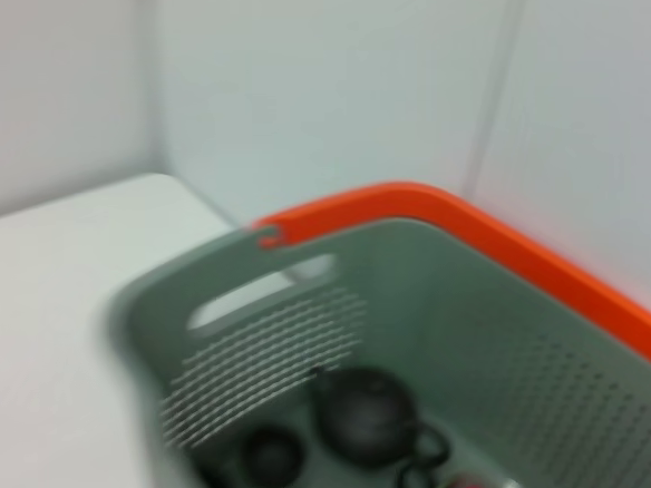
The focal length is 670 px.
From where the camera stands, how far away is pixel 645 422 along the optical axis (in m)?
0.392

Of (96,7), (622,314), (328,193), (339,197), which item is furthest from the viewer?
(96,7)

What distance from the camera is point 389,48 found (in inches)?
17.68

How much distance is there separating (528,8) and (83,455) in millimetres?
411

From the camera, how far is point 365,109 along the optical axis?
0.489 meters

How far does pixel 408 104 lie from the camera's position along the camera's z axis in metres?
0.457

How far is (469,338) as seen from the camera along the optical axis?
1.541 ft

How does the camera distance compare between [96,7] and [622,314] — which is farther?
[96,7]

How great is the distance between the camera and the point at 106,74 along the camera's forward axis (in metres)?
0.683

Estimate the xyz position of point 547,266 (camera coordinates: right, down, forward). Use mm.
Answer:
(131, 14, 399)

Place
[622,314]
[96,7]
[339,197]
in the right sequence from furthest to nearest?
[96,7], [339,197], [622,314]

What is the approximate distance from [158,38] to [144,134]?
5.15 inches

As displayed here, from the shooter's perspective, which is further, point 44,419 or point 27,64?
point 27,64

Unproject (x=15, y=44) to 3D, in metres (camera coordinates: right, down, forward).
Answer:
(-0.277, -0.179, 0.612)

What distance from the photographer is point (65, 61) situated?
650 millimetres

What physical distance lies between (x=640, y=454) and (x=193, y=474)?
0.291 metres

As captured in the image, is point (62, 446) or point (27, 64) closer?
point (62, 446)

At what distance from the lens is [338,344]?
0.529 meters

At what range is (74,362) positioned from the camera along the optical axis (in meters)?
0.543

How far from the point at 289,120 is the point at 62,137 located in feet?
0.896

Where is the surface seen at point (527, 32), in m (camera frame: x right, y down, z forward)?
(0.111, -0.116, 0.373)

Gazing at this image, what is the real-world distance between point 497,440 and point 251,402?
18.2 centimetres

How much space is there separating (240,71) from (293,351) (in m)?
0.245
